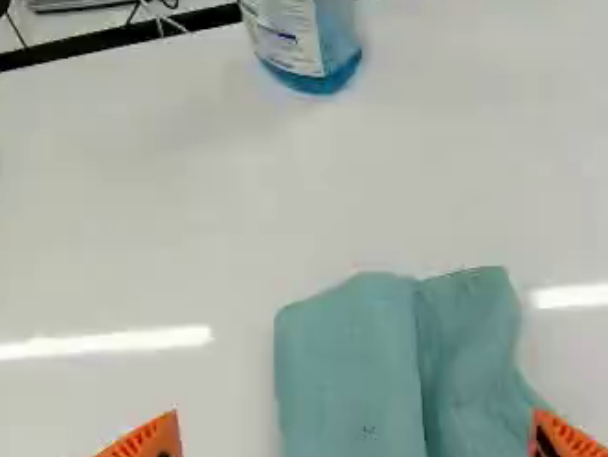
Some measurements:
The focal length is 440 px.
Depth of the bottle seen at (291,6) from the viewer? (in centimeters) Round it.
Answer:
Depth: 39 centimeters.
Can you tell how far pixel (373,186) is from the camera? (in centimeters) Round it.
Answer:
37 centimeters from the camera.
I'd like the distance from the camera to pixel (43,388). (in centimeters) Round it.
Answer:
Pixel (43,388) sits about 33 centimeters away.
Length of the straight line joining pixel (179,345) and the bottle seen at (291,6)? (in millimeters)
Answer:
I get 277 millimeters.
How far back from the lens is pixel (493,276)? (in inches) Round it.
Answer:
That's 11 inches.
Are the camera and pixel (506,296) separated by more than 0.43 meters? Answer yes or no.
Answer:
no
